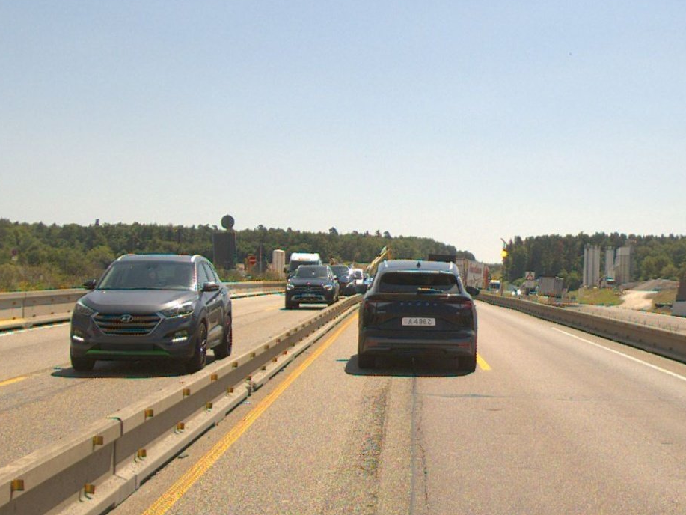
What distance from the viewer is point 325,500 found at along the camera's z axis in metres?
7.95

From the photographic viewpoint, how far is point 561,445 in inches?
415

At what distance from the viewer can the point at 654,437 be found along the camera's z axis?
11092 millimetres

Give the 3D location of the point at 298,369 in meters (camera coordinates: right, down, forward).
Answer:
(-0.66, 1.59, 18.14)

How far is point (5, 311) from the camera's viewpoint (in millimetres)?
27678

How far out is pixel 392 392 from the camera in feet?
48.6

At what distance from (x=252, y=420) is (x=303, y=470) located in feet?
9.85

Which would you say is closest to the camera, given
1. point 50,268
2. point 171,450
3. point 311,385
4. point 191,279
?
point 171,450

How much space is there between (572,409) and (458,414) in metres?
1.47

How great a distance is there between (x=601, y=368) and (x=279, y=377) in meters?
5.47

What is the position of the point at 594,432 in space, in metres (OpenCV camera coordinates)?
(2.41, 1.60, 11.44)

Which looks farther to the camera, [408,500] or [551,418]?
[551,418]

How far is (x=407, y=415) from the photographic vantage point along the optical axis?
12516 millimetres

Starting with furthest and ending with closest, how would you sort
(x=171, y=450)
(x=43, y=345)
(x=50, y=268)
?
(x=50, y=268), (x=43, y=345), (x=171, y=450)

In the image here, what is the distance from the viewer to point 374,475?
892 cm

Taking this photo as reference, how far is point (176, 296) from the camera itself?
59.7ft

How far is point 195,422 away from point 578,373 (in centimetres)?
883

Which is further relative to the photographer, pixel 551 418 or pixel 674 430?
pixel 551 418

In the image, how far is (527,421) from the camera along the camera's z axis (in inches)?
480

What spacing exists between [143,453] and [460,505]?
7.41 feet

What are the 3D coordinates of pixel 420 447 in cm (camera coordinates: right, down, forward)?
(67, 155, 1036)

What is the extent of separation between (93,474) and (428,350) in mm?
9985

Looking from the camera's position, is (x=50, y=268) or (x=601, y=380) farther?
(x=50, y=268)
